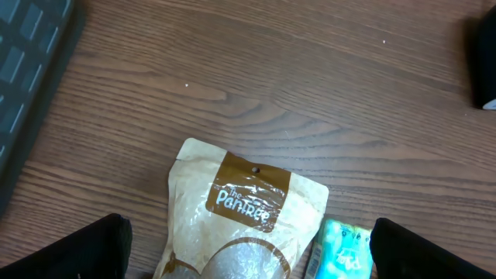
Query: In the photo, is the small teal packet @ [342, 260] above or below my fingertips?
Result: Below
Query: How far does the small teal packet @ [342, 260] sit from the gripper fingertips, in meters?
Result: 0.177 meters
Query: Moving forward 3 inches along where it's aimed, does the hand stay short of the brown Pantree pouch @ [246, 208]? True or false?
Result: True
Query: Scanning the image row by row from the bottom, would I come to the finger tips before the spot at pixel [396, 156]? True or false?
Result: True
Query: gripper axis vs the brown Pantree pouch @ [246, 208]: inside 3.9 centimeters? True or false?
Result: False
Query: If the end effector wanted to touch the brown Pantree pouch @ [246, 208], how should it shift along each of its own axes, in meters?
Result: 0.001 meters to the left; 0.084 meters down; 0.108 meters forward
